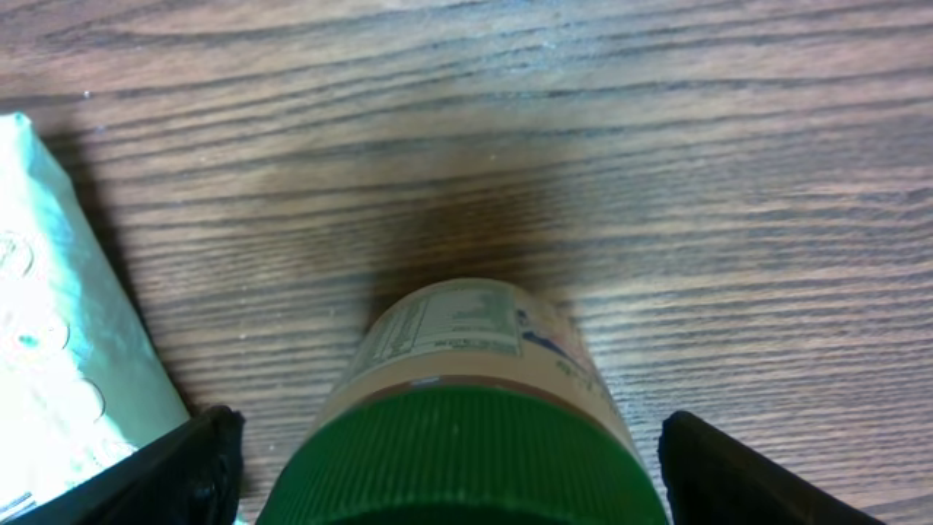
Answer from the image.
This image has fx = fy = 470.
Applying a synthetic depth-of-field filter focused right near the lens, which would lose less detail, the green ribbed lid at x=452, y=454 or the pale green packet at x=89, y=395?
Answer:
the green ribbed lid
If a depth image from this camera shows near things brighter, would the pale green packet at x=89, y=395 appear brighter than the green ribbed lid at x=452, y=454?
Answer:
no
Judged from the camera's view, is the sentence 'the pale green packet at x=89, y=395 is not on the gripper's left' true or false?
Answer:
false
